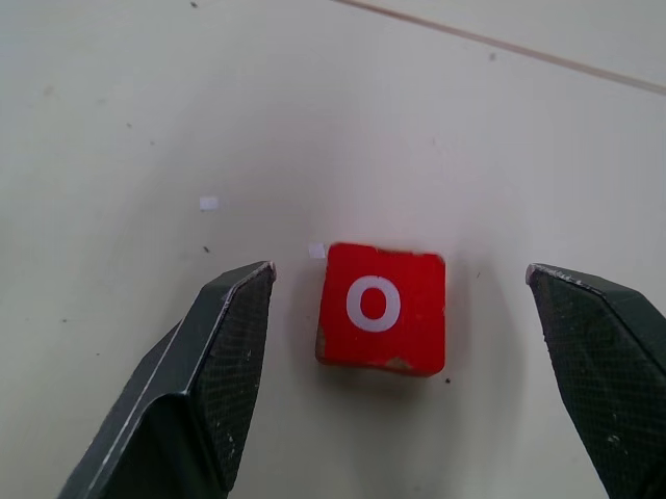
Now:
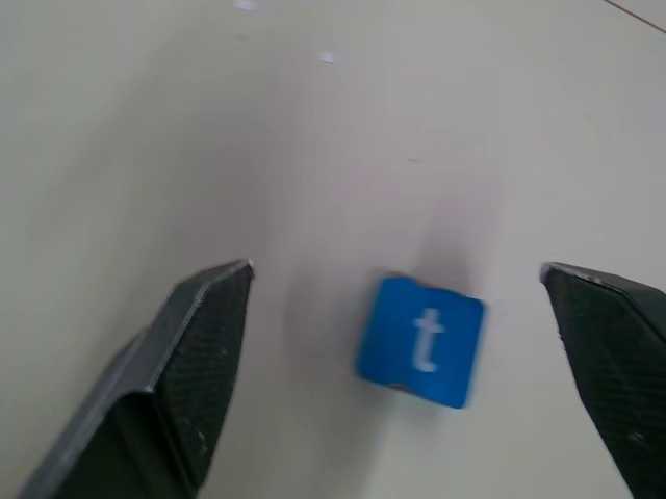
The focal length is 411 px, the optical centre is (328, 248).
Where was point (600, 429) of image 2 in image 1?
on the gripper
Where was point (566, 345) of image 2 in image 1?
on the gripper
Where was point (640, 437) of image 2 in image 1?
on the gripper
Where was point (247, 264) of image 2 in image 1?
on the gripper
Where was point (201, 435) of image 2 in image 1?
on the gripper
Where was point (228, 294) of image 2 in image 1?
on the gripper
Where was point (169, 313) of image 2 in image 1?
on the gripper
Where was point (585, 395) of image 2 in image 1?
on the gripper
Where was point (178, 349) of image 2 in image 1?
on the gripper
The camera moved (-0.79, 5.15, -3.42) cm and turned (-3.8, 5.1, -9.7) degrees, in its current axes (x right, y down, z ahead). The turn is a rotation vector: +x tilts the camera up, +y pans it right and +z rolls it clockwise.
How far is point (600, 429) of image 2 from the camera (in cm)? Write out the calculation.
Match in image 1: it moves with the camera, so can't triangulate
Estimated depth ≈ 7.7 cm
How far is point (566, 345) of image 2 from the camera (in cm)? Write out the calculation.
Match in image 1: it moves with the camera, so can't triangulate
Estimated depth ≈ 8.9 cm
